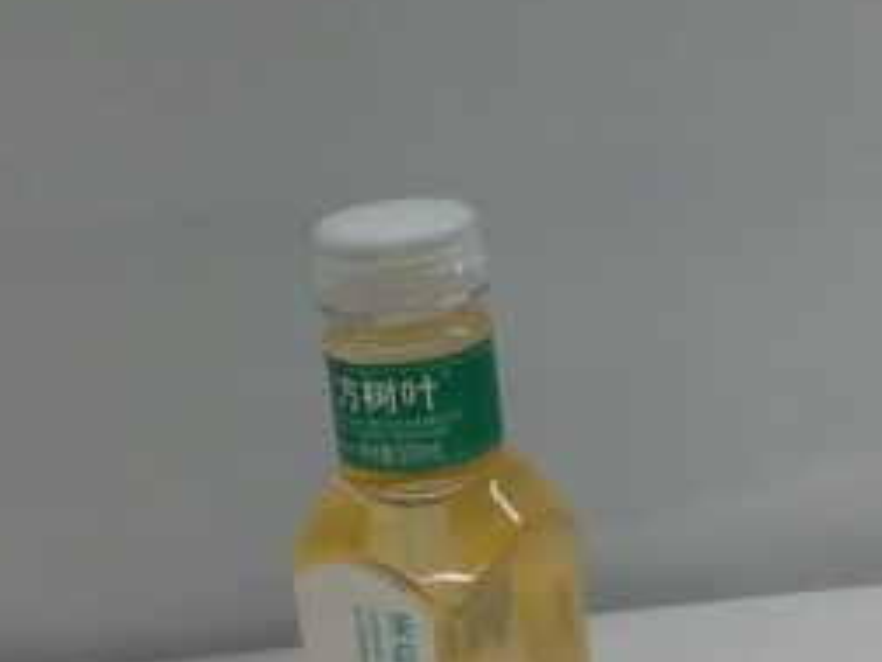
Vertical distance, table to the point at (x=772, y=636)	0.000 meters.
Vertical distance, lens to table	0.271 meters.
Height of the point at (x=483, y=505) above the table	0.138 meters.
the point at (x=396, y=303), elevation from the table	0.188 meters.
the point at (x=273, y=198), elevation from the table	0.176 meters.
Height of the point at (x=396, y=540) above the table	0.134 meters.
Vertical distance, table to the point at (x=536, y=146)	0.183 meters.
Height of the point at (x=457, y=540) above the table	0.133 meters.
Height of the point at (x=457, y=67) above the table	0.215 meters.
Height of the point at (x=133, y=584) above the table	0.030 meters.
